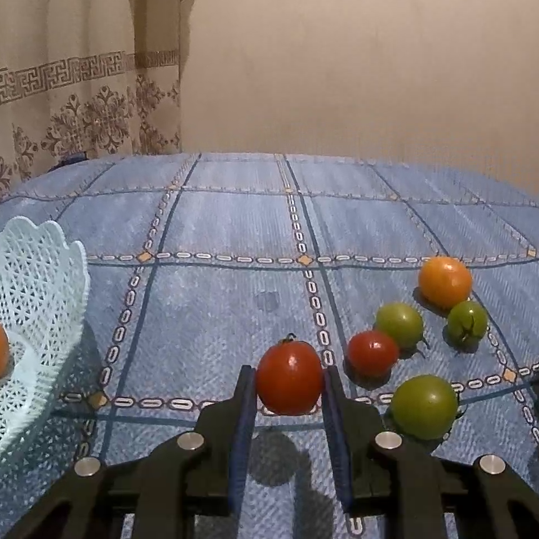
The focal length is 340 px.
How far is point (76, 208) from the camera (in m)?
0.304
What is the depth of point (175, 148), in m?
1.028
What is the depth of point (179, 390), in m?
0.169
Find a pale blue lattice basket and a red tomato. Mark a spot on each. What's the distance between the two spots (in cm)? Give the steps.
Pale blue lattice basket: at (23, 277), depth ~ 18.8 cm
Red tomato: at (288, 372), depth ~ 11.0 cm
Difference in the image plane ~ 19.0 cm
Depth difference = 18.8 - 11.0 = 7.8 cm
Total distance = sqrt(difference in the image plane**2 + depth difference**2) = sqrt(19.0**2 + 7.8**2) = 20.5 cm
